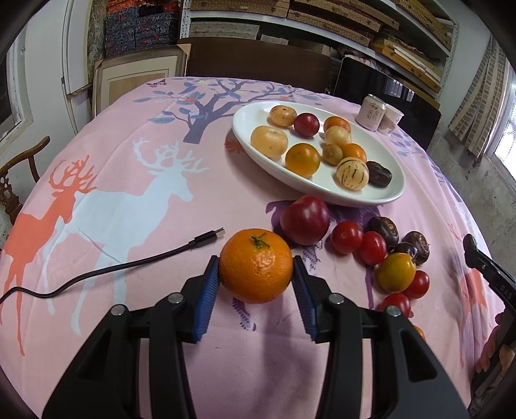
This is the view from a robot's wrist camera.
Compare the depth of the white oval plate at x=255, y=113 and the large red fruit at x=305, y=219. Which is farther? The white oval plate is farther.
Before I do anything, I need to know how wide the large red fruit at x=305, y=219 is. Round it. The large red fruit at x=305, y=219: about 0.04 metres.
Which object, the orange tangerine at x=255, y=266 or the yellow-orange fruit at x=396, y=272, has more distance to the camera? Looks like the yellow-orange fruit.
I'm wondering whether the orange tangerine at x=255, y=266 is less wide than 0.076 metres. Yes.
